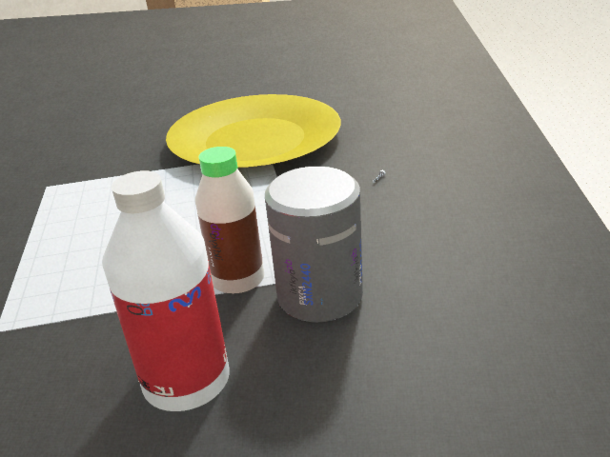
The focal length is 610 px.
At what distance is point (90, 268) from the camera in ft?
1.943

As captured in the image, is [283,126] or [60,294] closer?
[60,294]

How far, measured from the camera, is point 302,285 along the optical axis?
479 mm

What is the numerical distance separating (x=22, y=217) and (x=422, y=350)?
0.474 metres

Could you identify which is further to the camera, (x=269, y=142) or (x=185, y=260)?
(x=269, y=142)

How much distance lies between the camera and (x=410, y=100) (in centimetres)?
89.0

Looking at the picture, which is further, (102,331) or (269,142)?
(269,142)

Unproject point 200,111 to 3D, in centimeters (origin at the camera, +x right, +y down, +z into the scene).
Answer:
(-14.7, -16.4, 85.9)

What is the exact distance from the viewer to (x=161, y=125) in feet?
2.886

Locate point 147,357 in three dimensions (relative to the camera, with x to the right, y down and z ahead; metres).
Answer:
(-0.106, 0.087, 0.411)

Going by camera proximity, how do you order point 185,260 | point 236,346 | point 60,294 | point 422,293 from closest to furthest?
point 185,260 < point 236,346 < point 422,293 < point 60,294

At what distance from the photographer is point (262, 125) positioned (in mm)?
841

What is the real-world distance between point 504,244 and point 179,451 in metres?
0.348

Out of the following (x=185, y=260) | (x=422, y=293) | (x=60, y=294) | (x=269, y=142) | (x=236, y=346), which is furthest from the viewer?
(x=269, y=142)

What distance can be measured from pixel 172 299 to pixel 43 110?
2.310 feet

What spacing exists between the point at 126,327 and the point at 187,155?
376mm

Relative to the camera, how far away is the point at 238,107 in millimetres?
876

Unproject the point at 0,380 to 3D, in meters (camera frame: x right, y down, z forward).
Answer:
(-0.237, 0.118, 0.476)

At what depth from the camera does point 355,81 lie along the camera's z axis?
38.26 inches

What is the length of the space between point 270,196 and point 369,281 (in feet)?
0.451

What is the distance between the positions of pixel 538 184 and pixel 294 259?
0.335 metres

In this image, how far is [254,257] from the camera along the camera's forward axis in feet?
1.754

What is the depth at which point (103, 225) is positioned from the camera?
2.157ft
